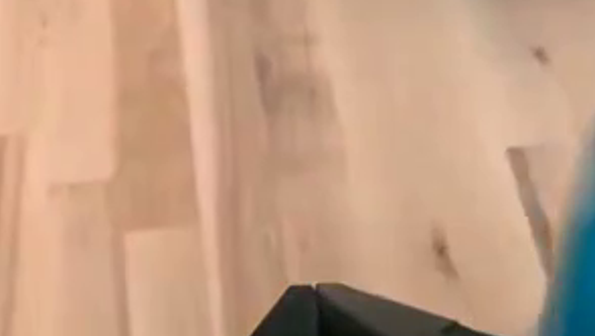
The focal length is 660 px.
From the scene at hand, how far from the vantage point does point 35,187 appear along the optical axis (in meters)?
0.374

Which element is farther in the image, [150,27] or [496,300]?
[150,27]

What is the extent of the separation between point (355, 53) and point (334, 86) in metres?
0.026

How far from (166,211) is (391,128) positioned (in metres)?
0.140

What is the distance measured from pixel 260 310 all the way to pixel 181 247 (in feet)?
0.185

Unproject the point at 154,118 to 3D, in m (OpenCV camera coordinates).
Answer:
(-0.087, -0.030, 0.394)

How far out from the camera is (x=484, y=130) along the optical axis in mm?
391

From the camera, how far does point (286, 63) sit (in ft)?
1.345

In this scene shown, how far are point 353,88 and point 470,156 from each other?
80mm

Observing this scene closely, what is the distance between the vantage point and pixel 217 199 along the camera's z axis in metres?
0.372

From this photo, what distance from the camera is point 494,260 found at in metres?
0.360

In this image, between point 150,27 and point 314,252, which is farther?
point 150,27

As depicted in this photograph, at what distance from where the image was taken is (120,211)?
36.8 centimetres

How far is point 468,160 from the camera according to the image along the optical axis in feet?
1.258

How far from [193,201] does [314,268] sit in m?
0.079

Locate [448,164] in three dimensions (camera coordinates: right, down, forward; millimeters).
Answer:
(85, -1, 383)

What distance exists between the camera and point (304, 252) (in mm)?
360

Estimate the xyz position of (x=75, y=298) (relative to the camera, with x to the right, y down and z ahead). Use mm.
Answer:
(-121, 71, 346)

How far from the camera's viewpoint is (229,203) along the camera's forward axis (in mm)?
371

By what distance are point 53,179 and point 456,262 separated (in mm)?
234
